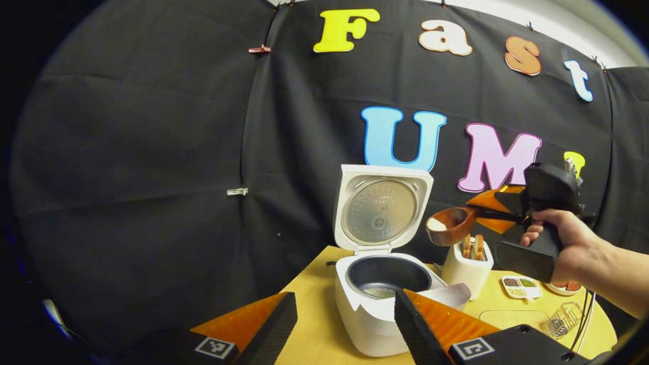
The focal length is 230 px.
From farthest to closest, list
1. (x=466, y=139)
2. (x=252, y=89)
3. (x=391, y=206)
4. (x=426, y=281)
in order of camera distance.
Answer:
(x=252, y=89), (x=466, y=139), (x=391, y=206), (x=426, y=281)

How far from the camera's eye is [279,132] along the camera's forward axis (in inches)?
37.98

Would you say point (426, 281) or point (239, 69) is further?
point (239, 69)

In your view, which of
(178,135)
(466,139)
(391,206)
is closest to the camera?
(391,206)

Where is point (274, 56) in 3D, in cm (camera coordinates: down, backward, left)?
(-68.7, -92.5, 25.2)

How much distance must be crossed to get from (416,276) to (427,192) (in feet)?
0.82

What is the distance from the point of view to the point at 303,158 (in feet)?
3.08

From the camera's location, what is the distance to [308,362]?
0.32m

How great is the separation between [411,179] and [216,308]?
1.00 metres

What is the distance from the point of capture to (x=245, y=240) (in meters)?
0.99

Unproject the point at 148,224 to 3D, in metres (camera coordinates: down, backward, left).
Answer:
(0.141, -0.558, 0.569)

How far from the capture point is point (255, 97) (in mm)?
941

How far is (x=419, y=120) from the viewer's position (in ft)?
2.61

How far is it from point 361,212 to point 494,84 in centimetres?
83.7

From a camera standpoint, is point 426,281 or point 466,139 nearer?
point 426,281

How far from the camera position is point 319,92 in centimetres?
89.5

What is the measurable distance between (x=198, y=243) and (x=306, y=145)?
0.62 metres

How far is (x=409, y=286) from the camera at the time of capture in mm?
511

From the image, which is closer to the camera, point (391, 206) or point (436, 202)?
point (391, 206)

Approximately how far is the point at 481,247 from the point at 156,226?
1015 millimetres

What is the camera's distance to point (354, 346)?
14.67 inches

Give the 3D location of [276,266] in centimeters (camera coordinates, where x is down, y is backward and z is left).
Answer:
(46.2, -103.2, 24.1)

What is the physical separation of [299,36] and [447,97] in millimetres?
756
